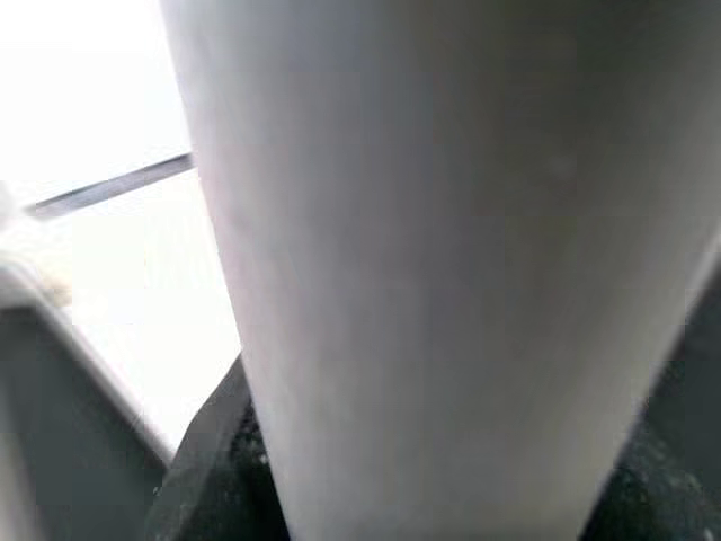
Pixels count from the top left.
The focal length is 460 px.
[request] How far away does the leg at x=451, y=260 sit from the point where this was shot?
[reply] 3.8 cm
